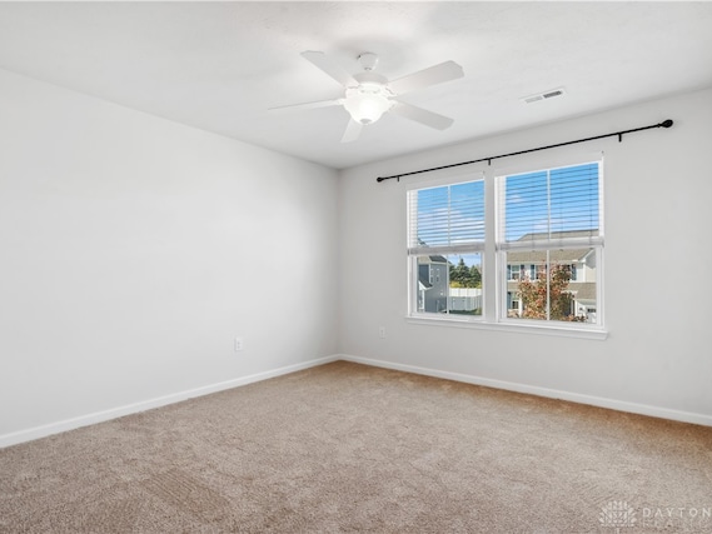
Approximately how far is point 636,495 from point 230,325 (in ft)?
10.6

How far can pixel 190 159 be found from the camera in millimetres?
3682

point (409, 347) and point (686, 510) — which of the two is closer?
point (686, 510)

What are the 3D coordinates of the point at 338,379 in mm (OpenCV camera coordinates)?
(-182, 1141, 4297)

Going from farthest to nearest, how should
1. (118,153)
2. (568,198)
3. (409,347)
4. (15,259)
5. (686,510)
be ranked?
(409,347) → (568,198) → (118,153) → (15,259) → (686,510)

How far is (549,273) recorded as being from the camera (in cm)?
386

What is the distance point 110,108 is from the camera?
3.13 metres

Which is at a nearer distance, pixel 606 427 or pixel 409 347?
pixel 606 427

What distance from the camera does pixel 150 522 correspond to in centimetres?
186

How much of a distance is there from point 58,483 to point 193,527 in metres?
0.92

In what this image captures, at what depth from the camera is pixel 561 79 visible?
2.92 metres

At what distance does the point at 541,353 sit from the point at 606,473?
1506 millimetres

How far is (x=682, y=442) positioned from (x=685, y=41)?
2.42 meters

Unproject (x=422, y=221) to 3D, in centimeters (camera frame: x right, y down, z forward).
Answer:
(72, -49, 468)

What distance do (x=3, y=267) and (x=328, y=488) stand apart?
2.42 m

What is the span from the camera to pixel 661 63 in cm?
272

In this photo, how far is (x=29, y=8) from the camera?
203 centimetres

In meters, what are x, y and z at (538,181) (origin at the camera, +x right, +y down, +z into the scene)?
(1.65, -0.77, 3.91)

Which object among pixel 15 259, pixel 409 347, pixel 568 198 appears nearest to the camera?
pixel 15 259

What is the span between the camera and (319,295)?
5.01 m

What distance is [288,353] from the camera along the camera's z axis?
15.1 ft

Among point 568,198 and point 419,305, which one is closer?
point 568,198

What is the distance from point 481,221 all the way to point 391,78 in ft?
6.33
